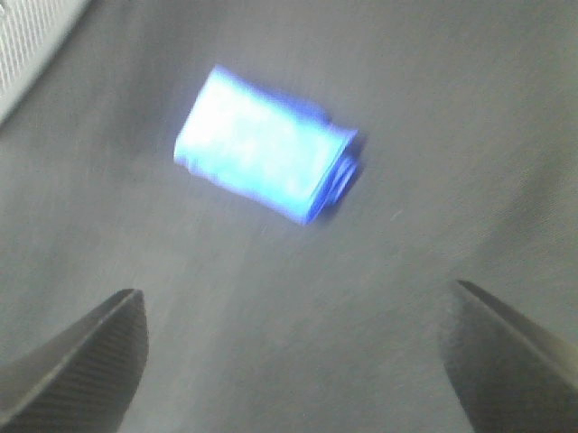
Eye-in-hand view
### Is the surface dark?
Yes, it's dark grey.

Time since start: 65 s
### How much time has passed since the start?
65 seconds have passed since the start.

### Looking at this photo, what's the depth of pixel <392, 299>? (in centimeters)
45.2

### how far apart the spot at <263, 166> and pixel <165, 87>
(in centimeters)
21.5

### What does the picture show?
A bright blue, roughly rectangular object with a washed-out top lies on a dark grey surface, with two dark gripper fingers at the bottom corners.

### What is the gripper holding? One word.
Nothing

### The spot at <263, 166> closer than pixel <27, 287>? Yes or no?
Yes

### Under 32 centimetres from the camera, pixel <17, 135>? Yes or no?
No

